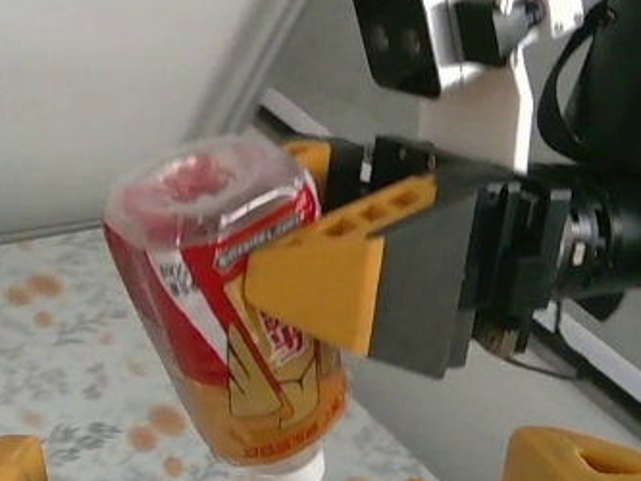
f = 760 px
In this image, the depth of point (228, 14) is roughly 96 centimetres.
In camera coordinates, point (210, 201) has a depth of 22 centimetres.
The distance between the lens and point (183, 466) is 70 centimetres.
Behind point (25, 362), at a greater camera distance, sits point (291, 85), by 35 centimetres.
